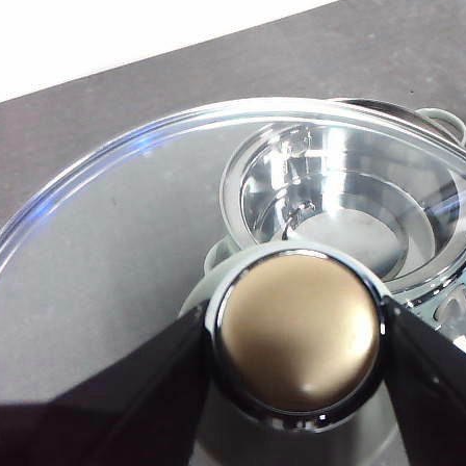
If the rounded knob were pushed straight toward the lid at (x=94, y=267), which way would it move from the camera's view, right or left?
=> left
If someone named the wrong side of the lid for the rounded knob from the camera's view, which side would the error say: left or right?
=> left
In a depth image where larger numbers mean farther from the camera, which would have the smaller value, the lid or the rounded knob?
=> the rounded knob
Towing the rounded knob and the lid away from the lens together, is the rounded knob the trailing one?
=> yes
